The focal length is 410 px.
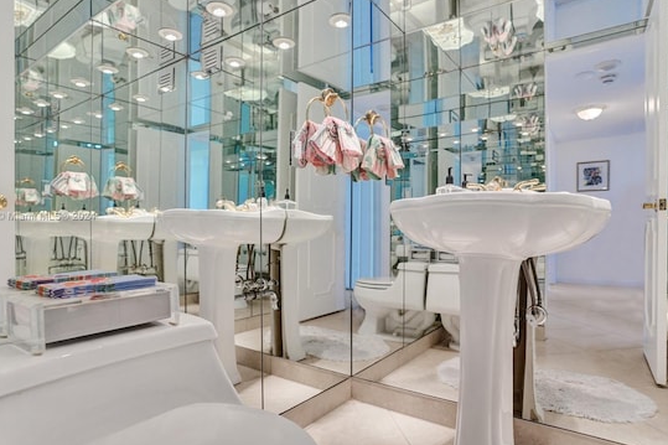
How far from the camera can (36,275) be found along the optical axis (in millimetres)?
1142

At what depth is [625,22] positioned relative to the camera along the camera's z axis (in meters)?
2.08

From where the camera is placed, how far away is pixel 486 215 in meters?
1.26

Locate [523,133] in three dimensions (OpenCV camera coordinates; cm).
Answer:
(101, -48, 221)

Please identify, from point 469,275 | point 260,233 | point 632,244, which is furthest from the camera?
point 632,244

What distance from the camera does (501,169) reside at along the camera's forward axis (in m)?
2.23

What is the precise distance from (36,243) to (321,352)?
4.76 ft

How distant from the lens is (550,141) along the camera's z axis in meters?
2.23

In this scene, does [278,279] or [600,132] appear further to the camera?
[600,132]

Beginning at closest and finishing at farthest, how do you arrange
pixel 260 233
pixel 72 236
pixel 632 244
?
pixel 72 236
pixel 260 233
pixel 632 244

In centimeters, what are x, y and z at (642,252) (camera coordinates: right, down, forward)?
(169, 16, 227)

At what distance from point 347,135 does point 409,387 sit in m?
1.33

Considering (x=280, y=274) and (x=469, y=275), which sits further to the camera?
(x=280, y=274)

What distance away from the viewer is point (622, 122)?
2278 mm

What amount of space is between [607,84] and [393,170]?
1.25 m

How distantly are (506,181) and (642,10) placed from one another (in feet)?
3.47

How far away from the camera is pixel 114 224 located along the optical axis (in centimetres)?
141

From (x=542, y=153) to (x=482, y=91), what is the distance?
47 centimetres

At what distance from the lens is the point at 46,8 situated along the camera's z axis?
1.22 metres

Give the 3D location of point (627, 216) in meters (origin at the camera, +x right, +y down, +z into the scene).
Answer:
(1.82, -0.04, 2.57)

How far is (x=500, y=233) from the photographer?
4.18 ft

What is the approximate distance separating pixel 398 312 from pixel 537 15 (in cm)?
182
